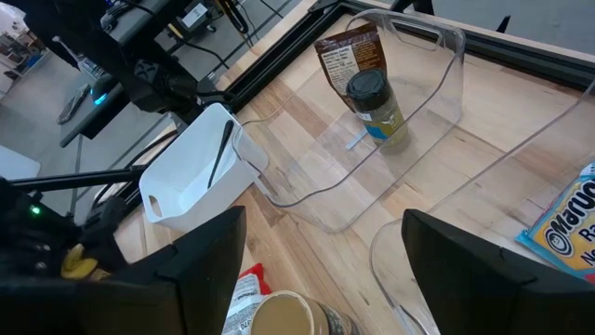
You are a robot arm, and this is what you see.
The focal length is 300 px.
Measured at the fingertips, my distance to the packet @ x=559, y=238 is 22.0 cm.
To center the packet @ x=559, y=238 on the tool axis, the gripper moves 18.5 cm to the right and 7.2 cm down.
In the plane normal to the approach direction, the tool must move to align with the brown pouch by 5.3 cm to the right and 6.0 cm up.
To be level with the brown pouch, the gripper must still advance 29.5 cm.
